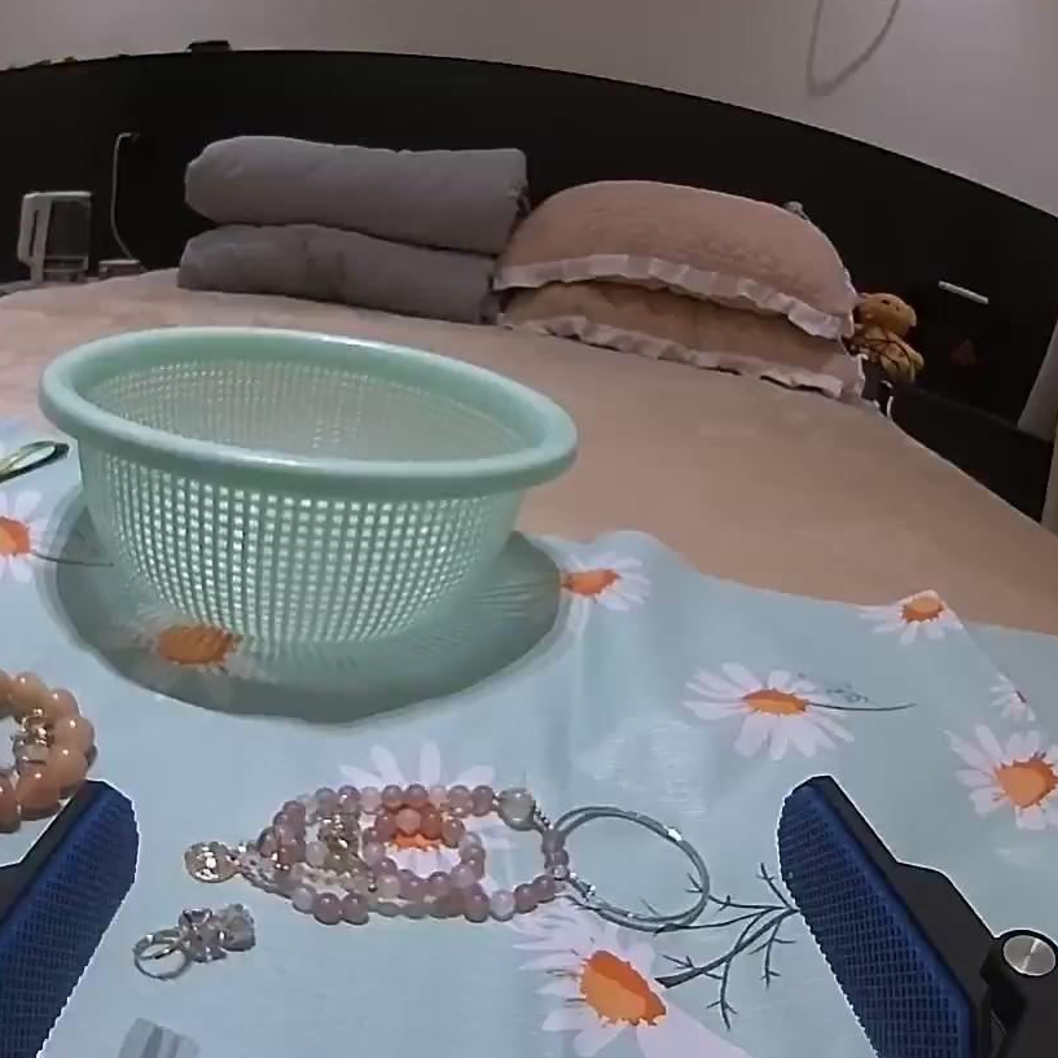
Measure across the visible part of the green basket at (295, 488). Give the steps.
Real size ~ 14.1 cm
Edges: (82, 473), (518, 502)
Size in pixels = sqrt((518 - 82)**2 + (502 - 473)**2) = 437 px
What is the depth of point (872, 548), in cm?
46.0
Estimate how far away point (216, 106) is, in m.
1.691
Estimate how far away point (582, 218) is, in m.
1.357
